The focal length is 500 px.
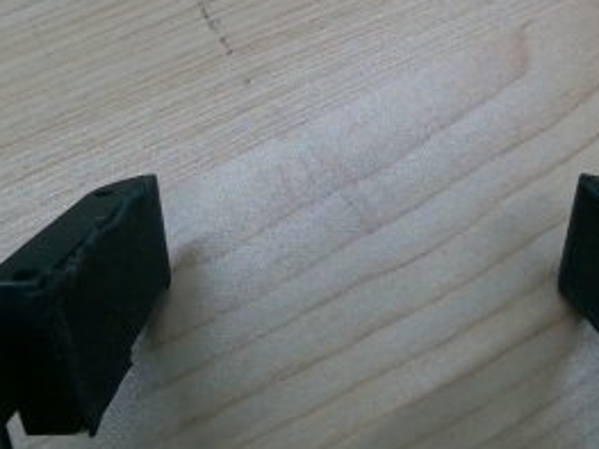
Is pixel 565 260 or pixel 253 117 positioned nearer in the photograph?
pixel 565 260

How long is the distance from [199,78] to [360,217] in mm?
54

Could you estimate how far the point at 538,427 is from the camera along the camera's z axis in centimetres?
8.8

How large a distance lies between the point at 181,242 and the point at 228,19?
6.4 cm

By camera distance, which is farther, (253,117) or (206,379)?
(253,117)

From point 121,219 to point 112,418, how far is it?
40mm

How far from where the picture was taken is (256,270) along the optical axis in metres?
0.103

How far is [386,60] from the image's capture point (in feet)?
0.407

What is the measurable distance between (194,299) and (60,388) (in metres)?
0.037

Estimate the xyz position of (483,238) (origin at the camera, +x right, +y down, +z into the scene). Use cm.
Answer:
(4.0, 0.3, 10.4)

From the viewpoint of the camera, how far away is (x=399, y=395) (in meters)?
0.092

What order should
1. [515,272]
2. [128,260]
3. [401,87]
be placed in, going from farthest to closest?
[401,87]
[515,272]
[128,260]

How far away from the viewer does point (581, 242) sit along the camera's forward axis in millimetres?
83

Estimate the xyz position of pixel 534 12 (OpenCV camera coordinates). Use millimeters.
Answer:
(64, -58, 129)

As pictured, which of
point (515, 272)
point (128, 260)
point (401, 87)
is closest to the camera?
point (128, 260)

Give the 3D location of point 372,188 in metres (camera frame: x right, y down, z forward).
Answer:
(0.016, -0.008, 0.110)

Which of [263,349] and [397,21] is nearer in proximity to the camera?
[263,349]

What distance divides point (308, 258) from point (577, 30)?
9.6 cm

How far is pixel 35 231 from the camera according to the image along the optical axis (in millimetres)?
109

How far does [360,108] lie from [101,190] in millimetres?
62

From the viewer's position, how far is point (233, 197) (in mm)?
110

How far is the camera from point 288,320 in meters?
0.099

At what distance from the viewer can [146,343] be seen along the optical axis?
0.098 m
